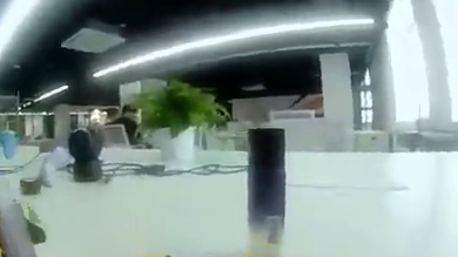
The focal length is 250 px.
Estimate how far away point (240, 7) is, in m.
3.267
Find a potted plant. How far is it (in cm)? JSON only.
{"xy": [174, 109], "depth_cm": 90.9}
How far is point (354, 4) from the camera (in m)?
2.915
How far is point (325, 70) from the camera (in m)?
4.845
